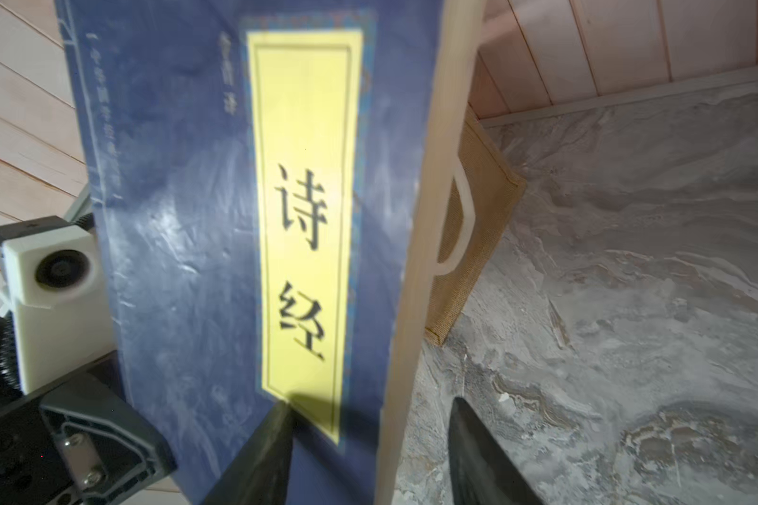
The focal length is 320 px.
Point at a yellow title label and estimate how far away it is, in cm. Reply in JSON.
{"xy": [303, 64], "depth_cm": 7.0}
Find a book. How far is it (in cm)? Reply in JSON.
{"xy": [271, 80], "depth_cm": 7.5}
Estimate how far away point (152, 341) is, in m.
0.135
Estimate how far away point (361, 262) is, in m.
0.075
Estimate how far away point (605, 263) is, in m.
0.342
